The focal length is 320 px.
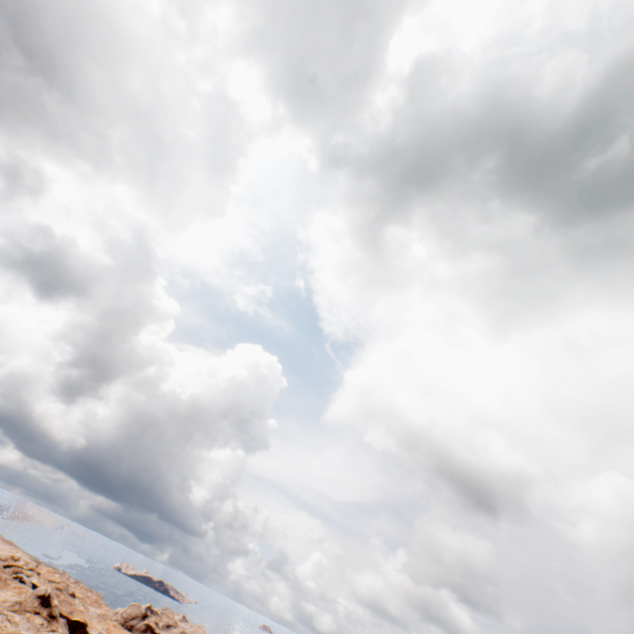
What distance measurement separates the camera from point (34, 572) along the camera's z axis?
57.5 meters

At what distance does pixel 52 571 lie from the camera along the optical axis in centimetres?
6681

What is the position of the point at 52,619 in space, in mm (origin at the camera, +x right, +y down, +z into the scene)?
(-38830, 44512, 46625)

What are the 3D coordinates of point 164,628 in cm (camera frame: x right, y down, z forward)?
(-3766, 7715, 7850)

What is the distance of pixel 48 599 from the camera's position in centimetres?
4766

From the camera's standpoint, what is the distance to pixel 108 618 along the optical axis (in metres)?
73.9

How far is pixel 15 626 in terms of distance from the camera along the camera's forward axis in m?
37.0

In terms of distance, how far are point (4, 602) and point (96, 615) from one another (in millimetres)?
31271

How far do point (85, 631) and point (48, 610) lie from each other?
12956mm

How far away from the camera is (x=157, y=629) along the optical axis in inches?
2867

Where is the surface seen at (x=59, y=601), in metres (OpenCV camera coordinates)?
(-48.53, 53.77, 59.84)

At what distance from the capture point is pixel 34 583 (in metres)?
53.2

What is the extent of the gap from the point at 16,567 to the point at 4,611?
2243 centimetres

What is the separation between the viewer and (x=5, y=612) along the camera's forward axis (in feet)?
128

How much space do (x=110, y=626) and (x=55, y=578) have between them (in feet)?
50.5

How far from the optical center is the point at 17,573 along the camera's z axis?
179 ft
